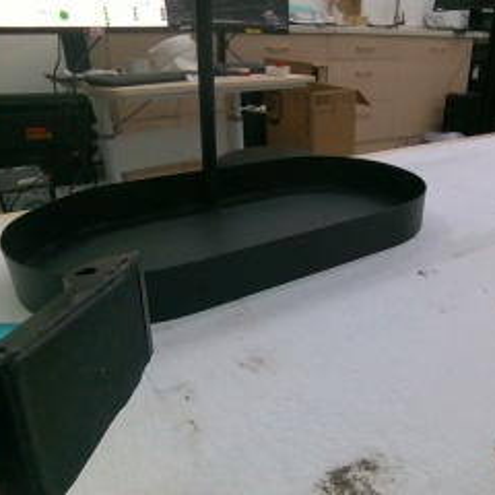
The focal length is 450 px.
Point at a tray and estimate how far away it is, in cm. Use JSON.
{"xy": [234, 232], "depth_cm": 33.5}
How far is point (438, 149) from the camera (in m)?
0.606
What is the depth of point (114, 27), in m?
1.505
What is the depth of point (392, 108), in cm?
335.0
